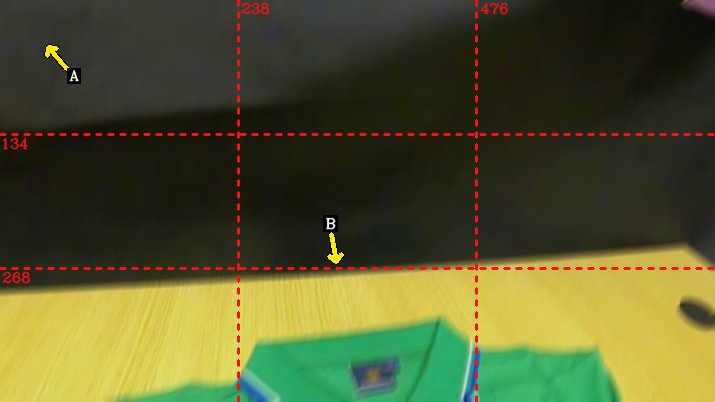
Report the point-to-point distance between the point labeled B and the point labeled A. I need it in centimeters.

about 33.0 cm

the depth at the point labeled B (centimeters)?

about 38.1 cm

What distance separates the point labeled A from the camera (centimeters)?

about 26.9 cm

